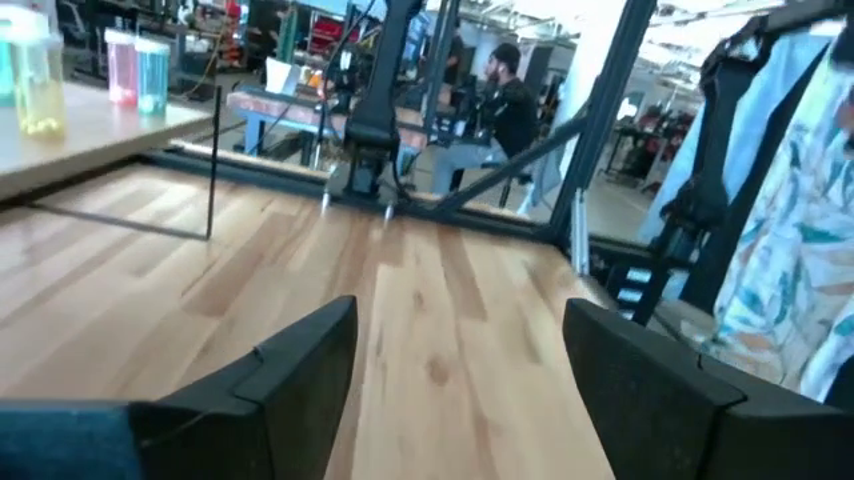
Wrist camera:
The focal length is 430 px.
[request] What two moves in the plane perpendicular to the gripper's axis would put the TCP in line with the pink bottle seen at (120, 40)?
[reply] Left 28.9 centimetres / up 9.6 centimetres
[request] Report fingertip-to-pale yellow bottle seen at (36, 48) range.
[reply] 32.3 centimetres
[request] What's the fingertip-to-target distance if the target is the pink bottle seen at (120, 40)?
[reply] 44.5 centimetres
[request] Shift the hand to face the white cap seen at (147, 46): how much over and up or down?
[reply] Left 26.0 centimetres / up 9.1 centimetres
